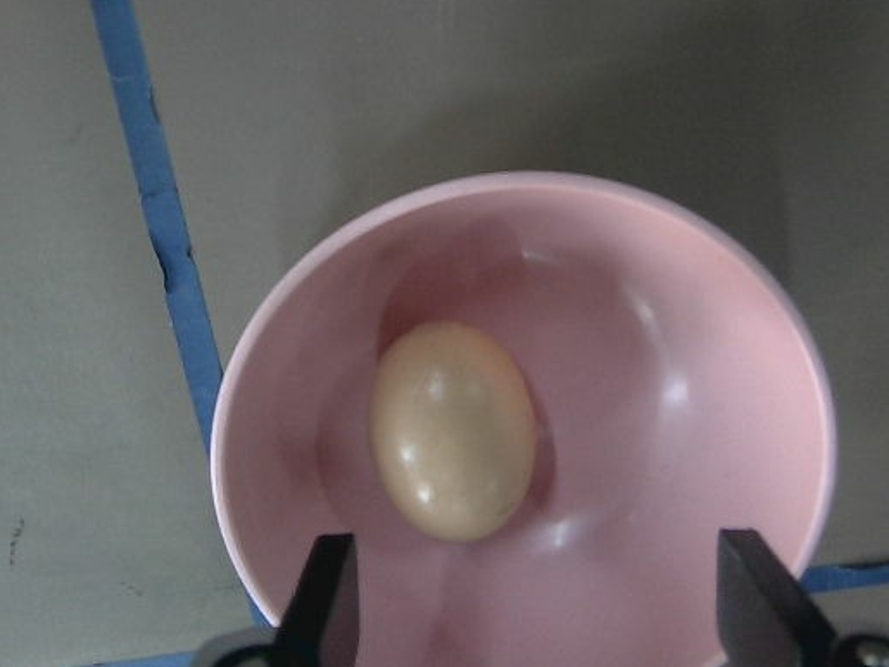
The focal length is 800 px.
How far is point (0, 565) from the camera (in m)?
0.240
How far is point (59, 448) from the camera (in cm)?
22.9
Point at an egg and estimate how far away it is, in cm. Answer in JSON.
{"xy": [453, 417], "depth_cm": 19.5}
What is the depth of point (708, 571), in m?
0.195
